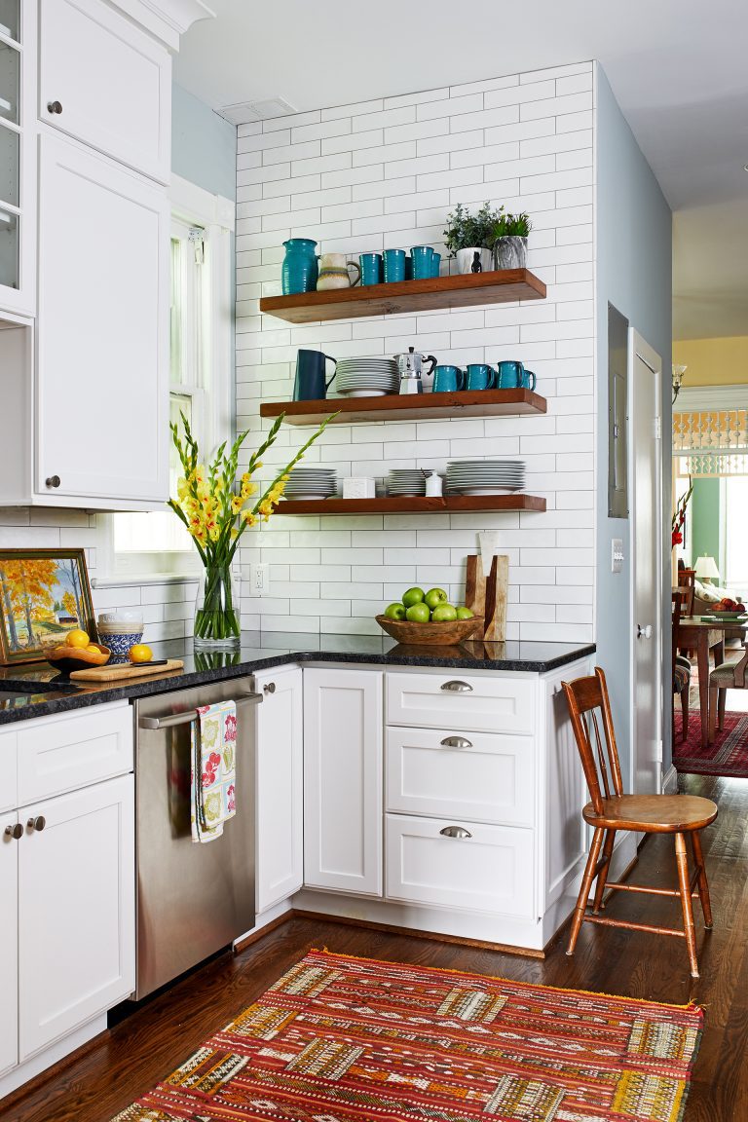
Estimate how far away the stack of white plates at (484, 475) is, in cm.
361.1
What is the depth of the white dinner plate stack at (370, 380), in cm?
377.1
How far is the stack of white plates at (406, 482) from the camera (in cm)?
377.3
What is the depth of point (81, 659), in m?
2.725
